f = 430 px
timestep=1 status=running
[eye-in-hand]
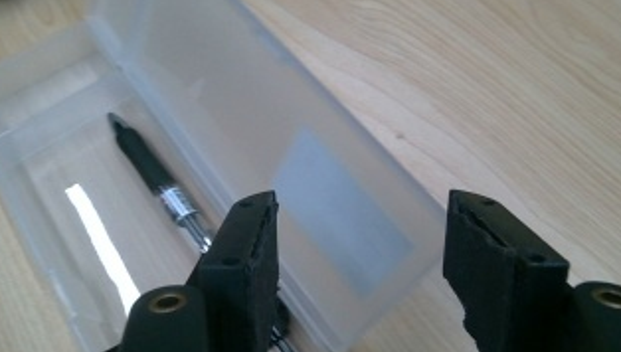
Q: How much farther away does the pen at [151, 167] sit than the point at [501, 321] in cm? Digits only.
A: 12.6
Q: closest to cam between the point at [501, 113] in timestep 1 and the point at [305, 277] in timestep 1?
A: point at [305, 277] in timestep 1
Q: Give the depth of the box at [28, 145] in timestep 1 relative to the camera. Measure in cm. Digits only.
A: 21.9
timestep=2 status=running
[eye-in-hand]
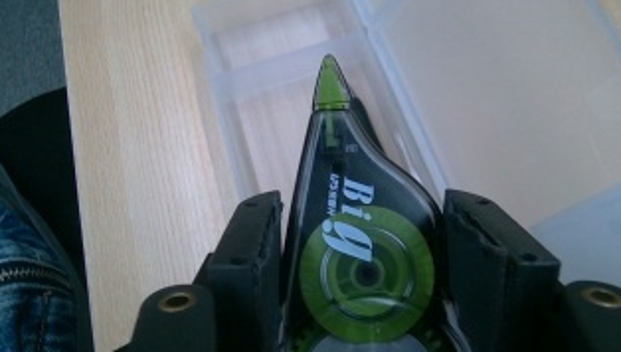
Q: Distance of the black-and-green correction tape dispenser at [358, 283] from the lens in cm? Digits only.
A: 8.9
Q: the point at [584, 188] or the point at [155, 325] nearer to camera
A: point at [155, 325]
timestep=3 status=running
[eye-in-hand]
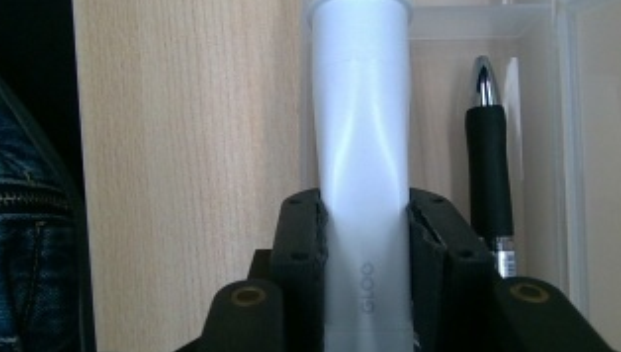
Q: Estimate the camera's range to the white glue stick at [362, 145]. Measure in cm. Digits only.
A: 9.0
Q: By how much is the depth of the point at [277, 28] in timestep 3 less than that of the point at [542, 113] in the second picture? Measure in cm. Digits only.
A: 4.3
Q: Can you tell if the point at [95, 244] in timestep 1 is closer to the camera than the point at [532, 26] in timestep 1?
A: Yes
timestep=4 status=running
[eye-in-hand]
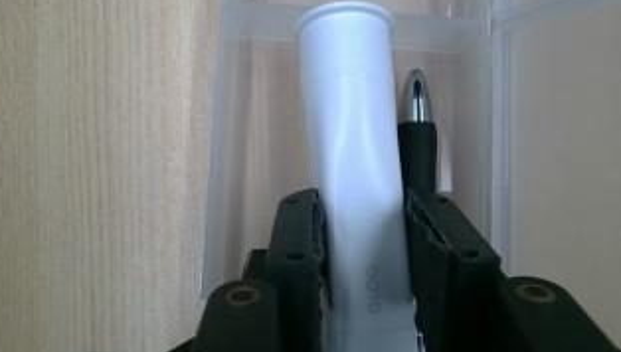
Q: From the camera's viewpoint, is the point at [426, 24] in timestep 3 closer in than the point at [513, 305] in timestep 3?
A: No
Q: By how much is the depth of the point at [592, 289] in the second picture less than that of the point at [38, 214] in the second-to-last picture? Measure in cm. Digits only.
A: 12.1
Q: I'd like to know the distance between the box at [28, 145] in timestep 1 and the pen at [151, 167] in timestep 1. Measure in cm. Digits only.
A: 7.2
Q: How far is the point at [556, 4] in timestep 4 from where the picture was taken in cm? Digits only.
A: 13.4
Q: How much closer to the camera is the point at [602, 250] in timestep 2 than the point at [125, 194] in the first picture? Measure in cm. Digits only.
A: 4.2
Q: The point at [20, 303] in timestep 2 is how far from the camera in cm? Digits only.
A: 20.9
